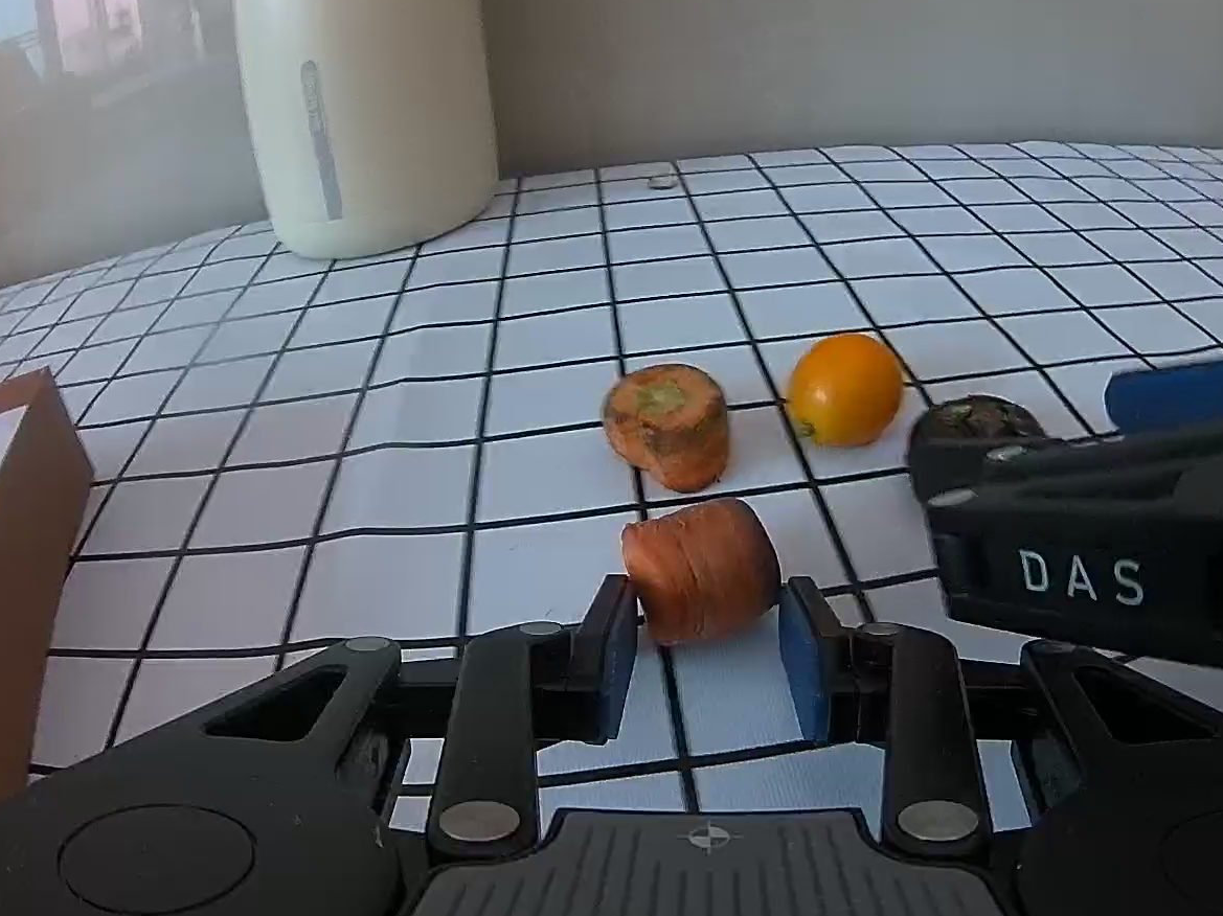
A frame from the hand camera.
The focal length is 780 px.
Input: If they were exactly equal in size, which would fill less of the frame: the dark round fruit near 982,418 or the cream thermos jug?
Output: The cream thermos jug
Input: If a waterline drawn on the image rose steadily from its bottom edge, which of the small orange fruit near 846,387 or the cream thermos jug would it reach last?
Output: The cream thermos jug
Input: Pushing the dark round fruit near 982,418 over toward the cream thermos jug: right or left, camera view?
Output: Left
Input: If the small orange fruit near 846,387 and the cream thermos jug traded places, would the small orange fruit near 846,387 end up to the right or left of the cream thermos jug?
Output: Left
Input: If the camera moved only as far as the cream thermos jug is away, would it still fall short of the dark round fruit near 982,418?
Output: No
Input: Is the small orange fruit near 846,387 closer to the image's left edge than to its right edge?
Output: No
